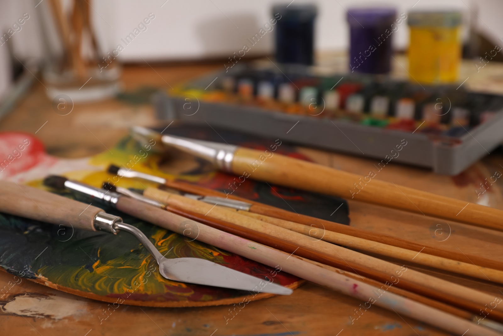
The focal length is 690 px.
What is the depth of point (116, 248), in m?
0.34
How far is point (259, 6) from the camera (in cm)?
61.5
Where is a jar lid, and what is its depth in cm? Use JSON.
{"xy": [434, 18], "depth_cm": 46.8}
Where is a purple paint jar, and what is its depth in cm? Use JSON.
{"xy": [371, 39], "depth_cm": 50.4}
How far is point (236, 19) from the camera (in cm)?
61.8
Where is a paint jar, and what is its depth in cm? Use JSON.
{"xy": [434, 47], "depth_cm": 47.8}
